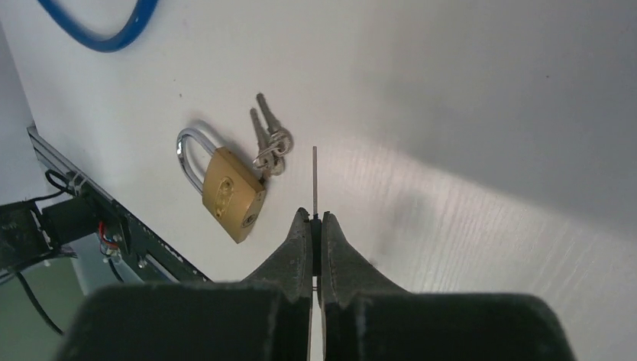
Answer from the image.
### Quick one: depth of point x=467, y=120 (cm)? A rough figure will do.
Approximately 14 cm.

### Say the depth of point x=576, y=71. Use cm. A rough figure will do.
It's about 12 cm away.

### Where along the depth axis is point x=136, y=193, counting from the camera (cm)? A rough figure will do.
It's roughly 42 cm from the lens.

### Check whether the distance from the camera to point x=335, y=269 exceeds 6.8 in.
nope

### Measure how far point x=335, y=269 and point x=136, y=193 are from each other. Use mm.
Roughly 407 mm.

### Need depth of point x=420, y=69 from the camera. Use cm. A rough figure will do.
Its depth is about 15 cm.

